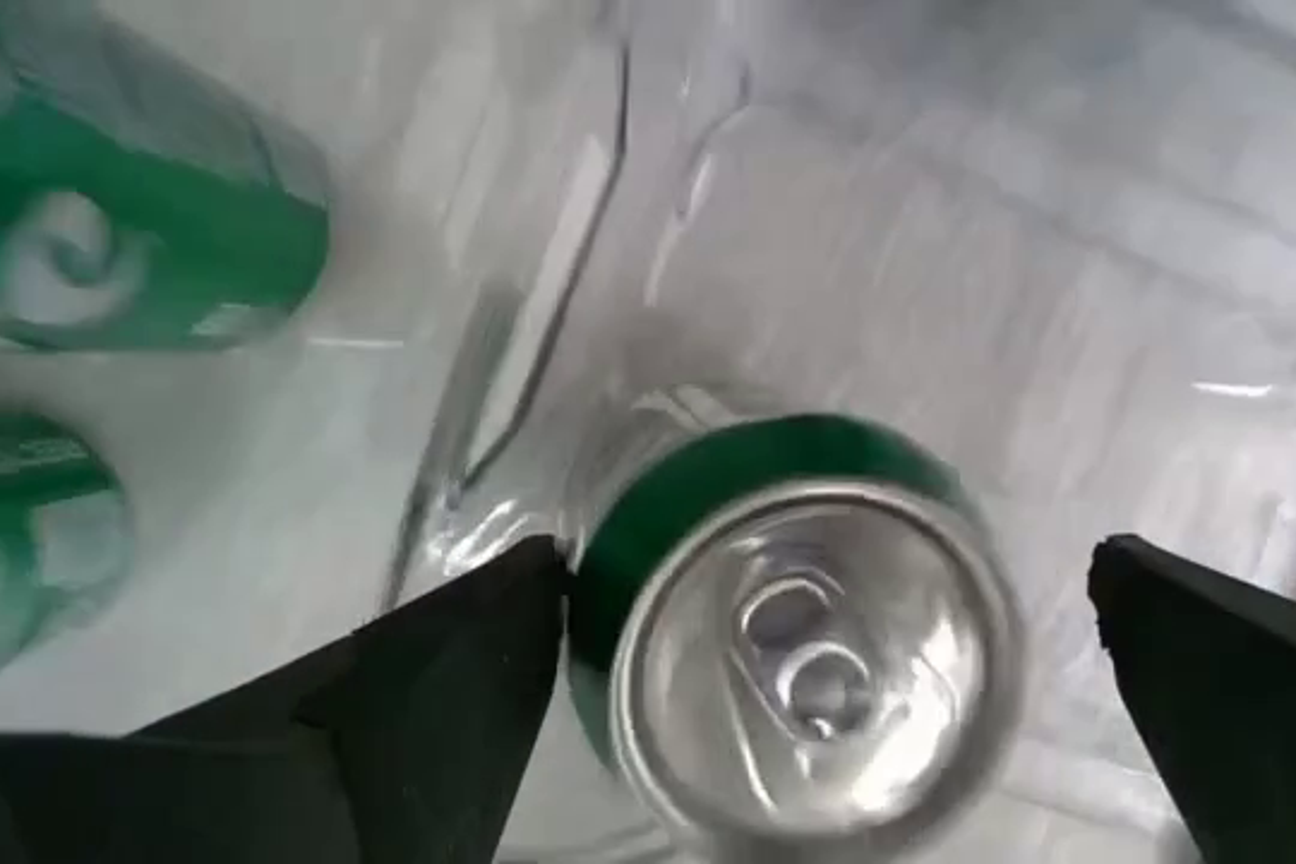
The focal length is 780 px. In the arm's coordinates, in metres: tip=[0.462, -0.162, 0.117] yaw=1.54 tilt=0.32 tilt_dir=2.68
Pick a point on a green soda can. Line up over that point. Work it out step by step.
Green soda can: pixel (798, 634)
Going straight down, the gripper lands at: (830, 564)
Error right in the image: about -0.004 m
Error up in the image: about -0.011 m
Image right, in the arm's axes = (cos(yaw), sin(yaw)) = (cos(1.54), sin(1.54)) = (0.031, 1.000)
Image up, in the arm's axes = (-sin(yaw), cos(yaw)) = (-1.000, 0.031)
Move = error right * image right + error up * image up = -0.004 * (0.031, 1.000) + (-0.011) * (-1.000, 0.031) = (0.011, -0.004) m
Goal = tip + move = (0.462, -0.162) + (0.011, -0.004) = (0.473, -0.166) m
Distance to move = sqrt(0.011^2 + (-0.004)^2) = 0.012 m
Lined up before moving (within 0.02 m)? 0.012 < 0.02, so yes
